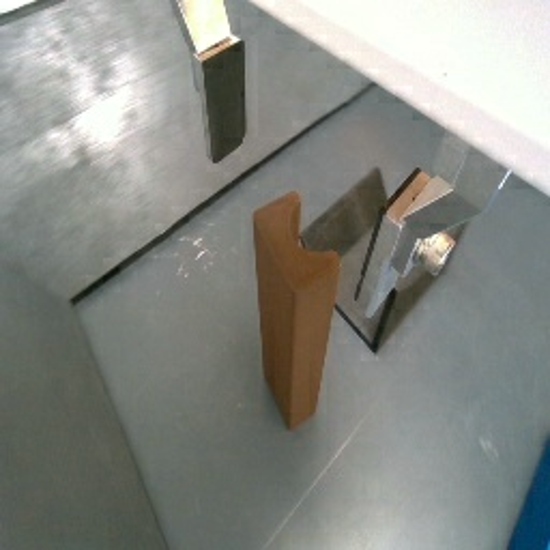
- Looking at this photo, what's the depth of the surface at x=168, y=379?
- approximately 30.5 cm
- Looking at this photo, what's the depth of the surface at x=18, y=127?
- approximately 31.7 cm
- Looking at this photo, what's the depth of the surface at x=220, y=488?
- approximately 26.1 cm
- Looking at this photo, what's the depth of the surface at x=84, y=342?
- approximately 31.3 cm
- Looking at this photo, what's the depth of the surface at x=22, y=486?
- approximately 20.3 cm
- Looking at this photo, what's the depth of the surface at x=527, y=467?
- approximately 26.3 cm
